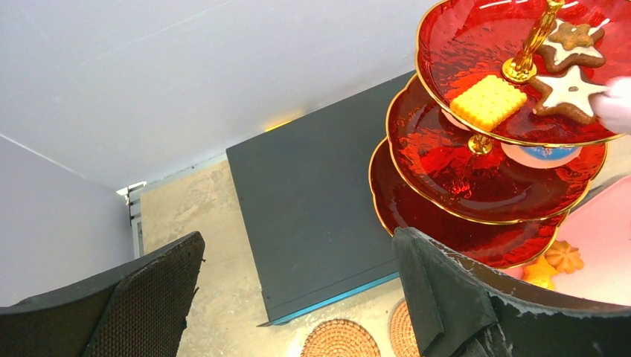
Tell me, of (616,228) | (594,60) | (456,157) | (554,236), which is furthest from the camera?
(616,228)

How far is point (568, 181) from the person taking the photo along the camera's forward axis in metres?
0.28

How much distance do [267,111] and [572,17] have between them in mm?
434

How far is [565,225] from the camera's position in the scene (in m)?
0.42

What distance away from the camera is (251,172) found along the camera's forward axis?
50.7 centimetres

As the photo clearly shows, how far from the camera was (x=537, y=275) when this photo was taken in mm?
398

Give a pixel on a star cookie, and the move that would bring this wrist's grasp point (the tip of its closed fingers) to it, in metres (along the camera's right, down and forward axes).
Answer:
(569, 93), offset (0.176, -0.084, 0.065)

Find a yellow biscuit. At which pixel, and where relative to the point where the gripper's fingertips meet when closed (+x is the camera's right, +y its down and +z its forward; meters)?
(488, 101), offset (0.123, -0.080, 0.069)

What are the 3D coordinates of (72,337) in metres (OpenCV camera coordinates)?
(-0.053, 0.033, 0.067)

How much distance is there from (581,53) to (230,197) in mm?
485

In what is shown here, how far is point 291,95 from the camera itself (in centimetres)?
55.5

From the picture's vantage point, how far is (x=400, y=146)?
0.33m

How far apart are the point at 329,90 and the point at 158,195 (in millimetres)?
365

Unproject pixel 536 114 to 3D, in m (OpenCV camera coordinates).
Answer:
(0.148, -0.046, 0.216)

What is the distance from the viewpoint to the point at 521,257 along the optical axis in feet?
1.17

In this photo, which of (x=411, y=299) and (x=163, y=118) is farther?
(x=163, y=118)

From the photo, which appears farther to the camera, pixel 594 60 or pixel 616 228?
pixel 616 228

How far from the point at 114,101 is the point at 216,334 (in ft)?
1.20

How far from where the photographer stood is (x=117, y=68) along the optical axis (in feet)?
1.36
